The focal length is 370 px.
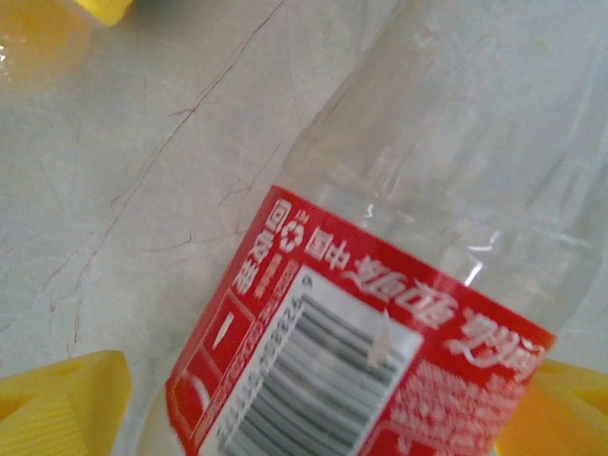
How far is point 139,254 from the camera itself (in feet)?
0.38

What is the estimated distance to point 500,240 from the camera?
0.352ft

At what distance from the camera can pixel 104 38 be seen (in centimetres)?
11.3

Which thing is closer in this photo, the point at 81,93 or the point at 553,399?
the point at 553,399

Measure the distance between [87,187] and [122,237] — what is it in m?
0.02

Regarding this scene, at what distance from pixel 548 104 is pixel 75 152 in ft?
0.47

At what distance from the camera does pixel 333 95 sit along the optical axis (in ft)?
0.36

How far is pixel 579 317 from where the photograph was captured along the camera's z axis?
107mm

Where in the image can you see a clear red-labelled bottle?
(380, 361)

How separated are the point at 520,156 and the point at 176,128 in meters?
0.10

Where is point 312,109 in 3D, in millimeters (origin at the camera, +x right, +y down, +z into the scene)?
(4, -35, 111)

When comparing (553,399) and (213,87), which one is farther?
(213,87)

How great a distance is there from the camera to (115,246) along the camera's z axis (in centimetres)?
11.5

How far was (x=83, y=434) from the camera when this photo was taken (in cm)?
7.5

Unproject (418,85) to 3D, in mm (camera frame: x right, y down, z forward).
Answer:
(35, -42, 109)

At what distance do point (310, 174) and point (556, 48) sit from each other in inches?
3.13

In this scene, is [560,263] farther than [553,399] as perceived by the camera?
Yes

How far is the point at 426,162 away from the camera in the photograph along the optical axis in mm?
109
